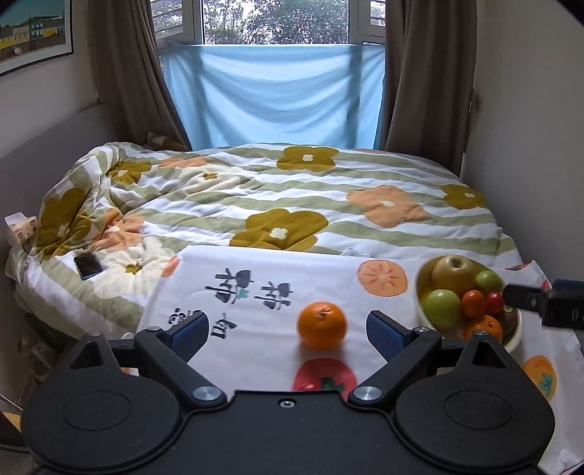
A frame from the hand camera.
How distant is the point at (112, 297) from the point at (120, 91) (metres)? 1.403
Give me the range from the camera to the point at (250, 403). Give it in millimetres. 60
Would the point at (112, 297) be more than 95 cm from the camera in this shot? no
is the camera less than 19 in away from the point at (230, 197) no
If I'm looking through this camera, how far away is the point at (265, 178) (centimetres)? 110.1
